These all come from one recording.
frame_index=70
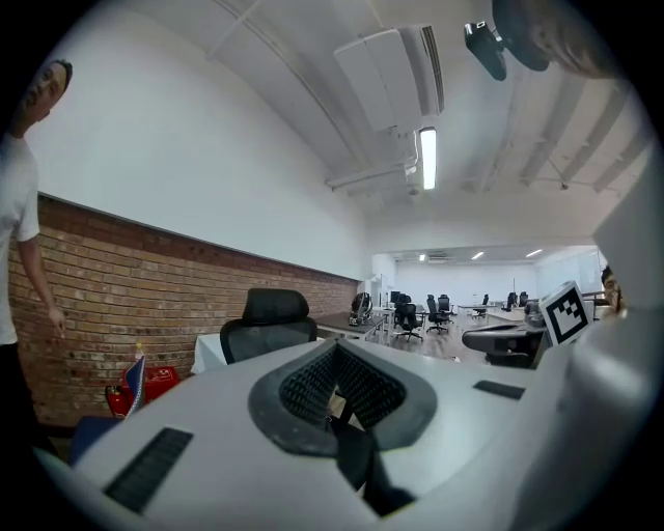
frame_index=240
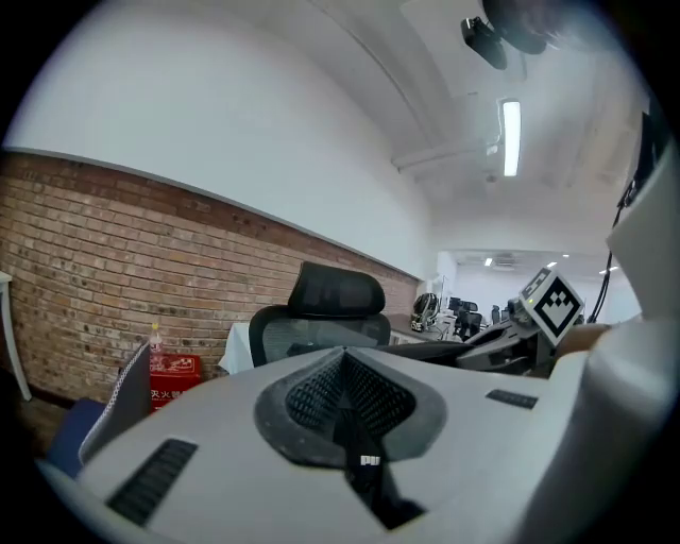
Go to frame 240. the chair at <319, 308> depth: 1.5 feet
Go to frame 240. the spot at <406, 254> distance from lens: 6.8 feet
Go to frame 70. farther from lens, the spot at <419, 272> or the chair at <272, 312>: the spot at <419, 272>
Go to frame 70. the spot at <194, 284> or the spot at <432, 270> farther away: the spot at <432, 270>
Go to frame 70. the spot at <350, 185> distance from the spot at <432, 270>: 16.4 feet
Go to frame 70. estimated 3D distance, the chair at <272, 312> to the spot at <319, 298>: 4.8 feet
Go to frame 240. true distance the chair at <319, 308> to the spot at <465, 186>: 10.9 feet
